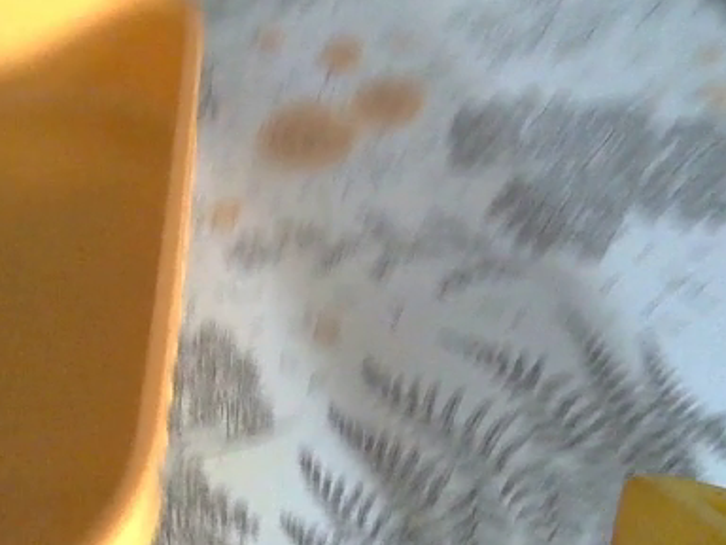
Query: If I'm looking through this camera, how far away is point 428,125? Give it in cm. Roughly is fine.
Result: about 32 cm
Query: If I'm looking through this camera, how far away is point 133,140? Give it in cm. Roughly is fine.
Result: about 30 cm
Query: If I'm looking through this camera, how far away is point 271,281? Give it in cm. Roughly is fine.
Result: about 27 cm
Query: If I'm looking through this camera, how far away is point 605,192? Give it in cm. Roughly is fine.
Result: about 30 cm
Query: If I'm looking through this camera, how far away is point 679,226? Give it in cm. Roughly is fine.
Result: about 29 cm
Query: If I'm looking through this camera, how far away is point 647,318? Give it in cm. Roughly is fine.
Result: about 27 cm
